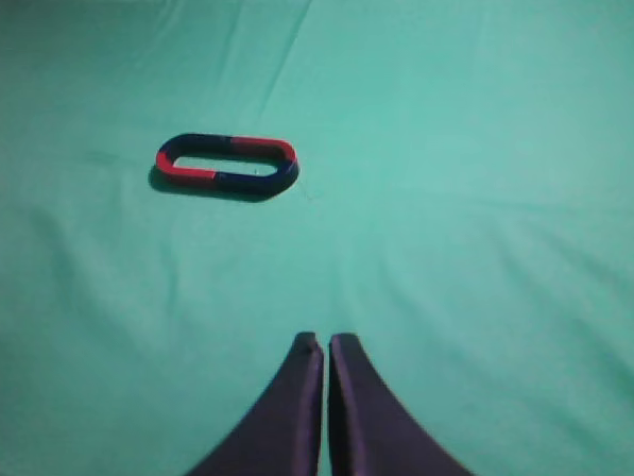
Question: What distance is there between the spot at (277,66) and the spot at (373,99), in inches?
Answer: 5

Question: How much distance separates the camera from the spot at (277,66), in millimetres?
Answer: 629

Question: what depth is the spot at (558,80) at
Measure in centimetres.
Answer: 53

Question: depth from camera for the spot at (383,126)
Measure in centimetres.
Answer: 54

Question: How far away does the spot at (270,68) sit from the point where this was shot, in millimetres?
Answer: 629

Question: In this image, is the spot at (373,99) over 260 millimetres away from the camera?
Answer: yes

